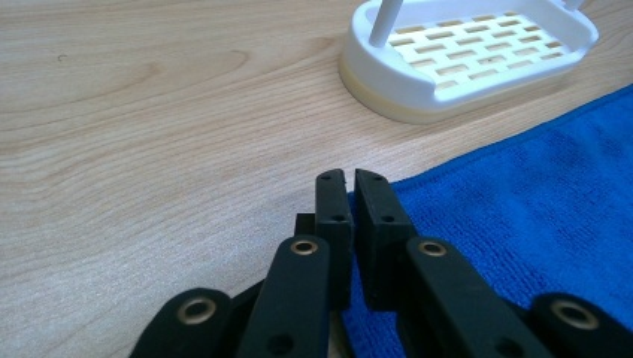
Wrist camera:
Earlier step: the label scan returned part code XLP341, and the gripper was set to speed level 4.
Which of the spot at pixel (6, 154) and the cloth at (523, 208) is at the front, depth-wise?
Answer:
Out of the spot at pixel (6, 154) and the cloth at (523, 208), closest to the camera is the spot at pixel (6, 154).
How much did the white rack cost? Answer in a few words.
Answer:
Can't tell from the photo
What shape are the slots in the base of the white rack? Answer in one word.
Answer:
Rectangular
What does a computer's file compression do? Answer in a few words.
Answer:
Makes files take less space
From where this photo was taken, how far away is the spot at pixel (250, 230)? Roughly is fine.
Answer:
The spot at pixel (250, 230) has a depth from the camera of 0.11 meters.
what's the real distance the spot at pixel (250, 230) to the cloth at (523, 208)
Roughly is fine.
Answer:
The distance of the spot at pixel (250, 230) from the cloth at (523, 208) is about 0.12 meters.
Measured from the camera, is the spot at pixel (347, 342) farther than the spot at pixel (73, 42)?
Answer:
No
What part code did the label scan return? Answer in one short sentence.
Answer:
The label scan returned part code XLP341.
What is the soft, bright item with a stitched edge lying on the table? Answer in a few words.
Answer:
A blue cloth
